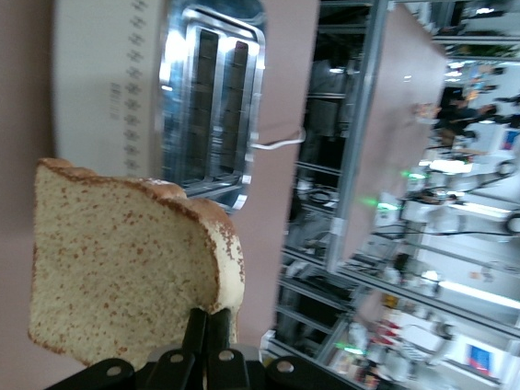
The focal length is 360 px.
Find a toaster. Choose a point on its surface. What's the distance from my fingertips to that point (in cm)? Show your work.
Where the fingertips would meet: at (209, 326), depth ~ 16.4 cm
Toaster: at (158, 53), depth ~ 28.0 cm
Ahead = object depth - fingertip depth = 28.0 - 16.4 = 11.6 cm
Right of the fingertips ~ -4.8 cm
Down from the fingertips ~ -17.3 cm
Straight-line distance = sqrt(ahead**2 + right**2 + down**2) = sqrt(11.6**2 + (-4.8)**2 + (-17.3)**2) = 21.4 cm
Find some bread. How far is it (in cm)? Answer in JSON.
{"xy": [132, 255], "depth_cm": 16.9}
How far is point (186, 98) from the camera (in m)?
0.306
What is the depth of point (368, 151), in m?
1.576
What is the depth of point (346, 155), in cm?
150.1
